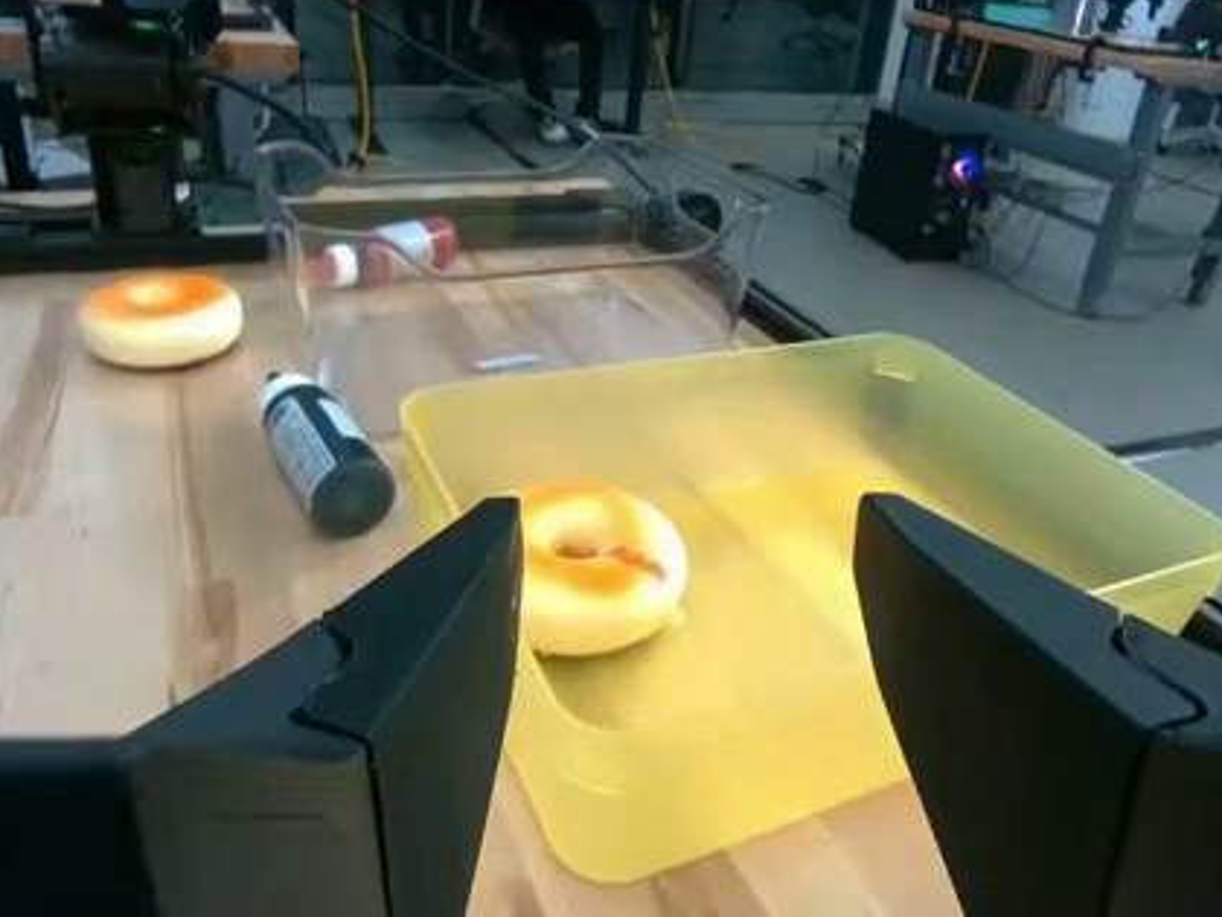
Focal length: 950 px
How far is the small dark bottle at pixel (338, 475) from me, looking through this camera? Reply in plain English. From the viewpoint of this photo, the small dark bottle at pixel (338, 475) is 37.2 cm away.
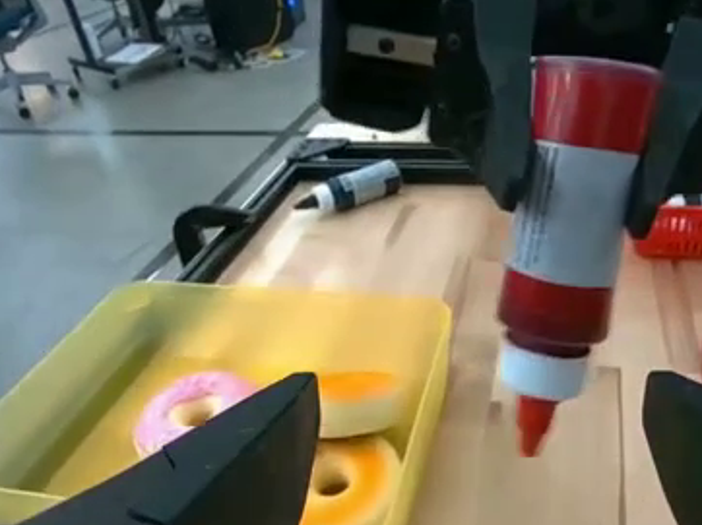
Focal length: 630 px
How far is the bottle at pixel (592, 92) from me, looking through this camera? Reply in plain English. From the viewpoint of this photo, the bottle at pixel (592, 92) is 15.6 cm away.
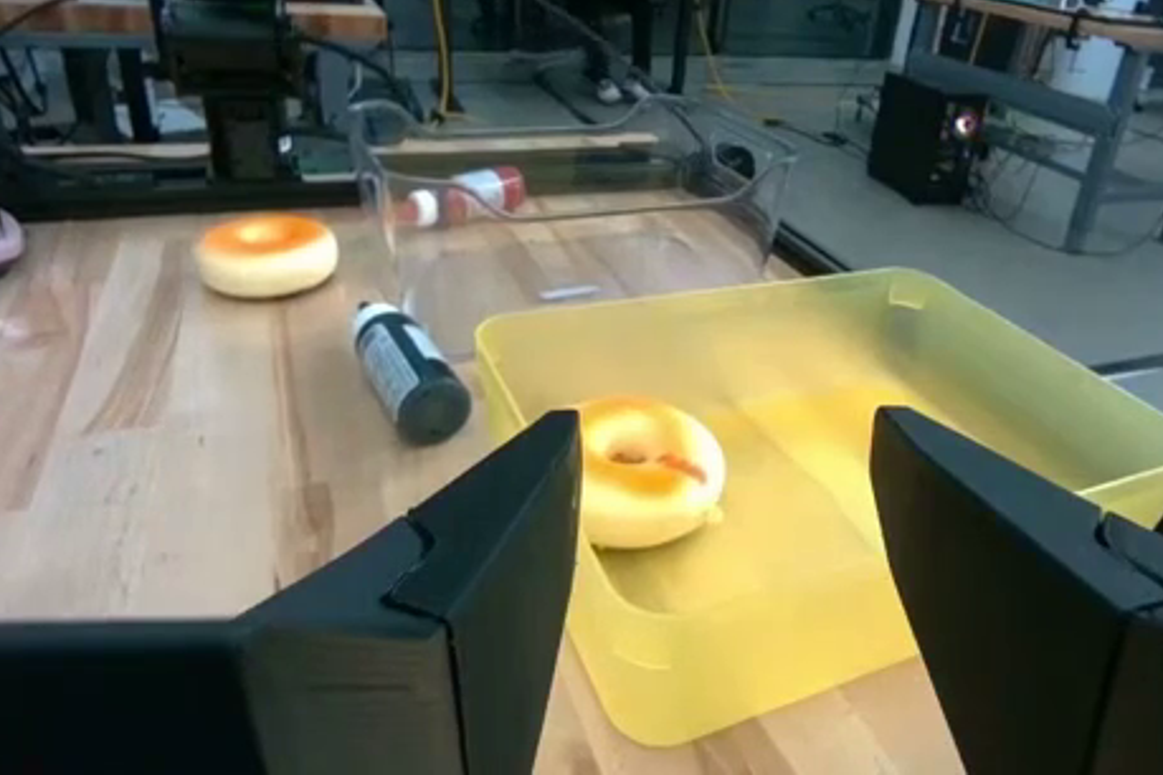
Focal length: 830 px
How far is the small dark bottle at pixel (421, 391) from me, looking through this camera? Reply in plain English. From the viewpoint of this photo, the small dark bottle at pixel (421, 391) is 37.2 cm away.
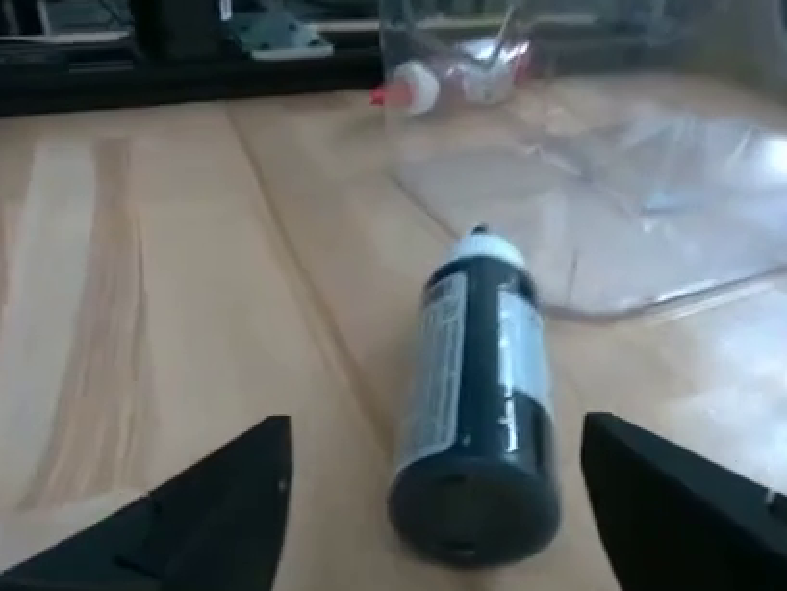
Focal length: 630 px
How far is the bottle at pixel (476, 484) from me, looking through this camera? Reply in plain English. From the viewpoint of this photo, the bottle at pixel (476, 484) is 12.1 cm away.
